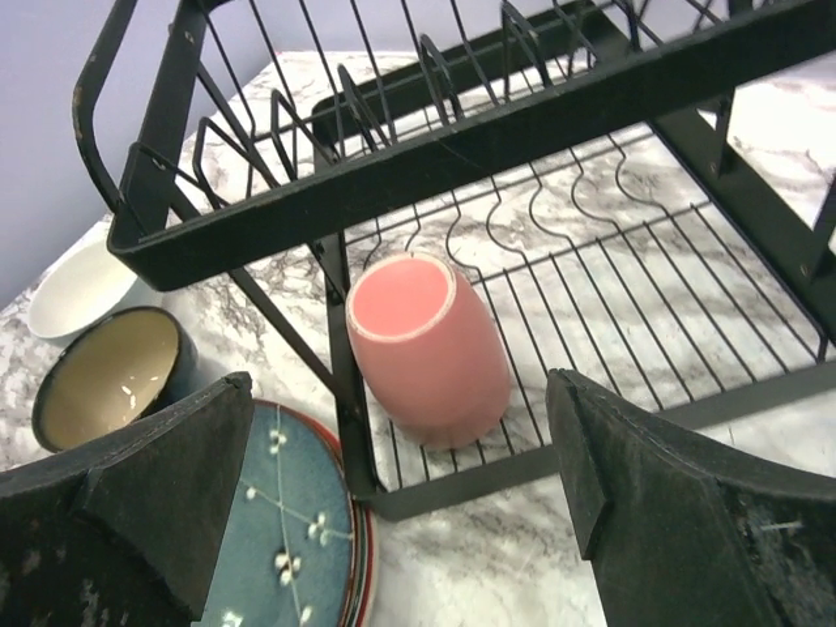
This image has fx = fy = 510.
Does dragging the dark bowl @ (132, 365) rightward take it away from the middle of the image? no
With x increasing rightward, is the step dx from the dark bowl @ (132, 365) to the image centre positive? yes
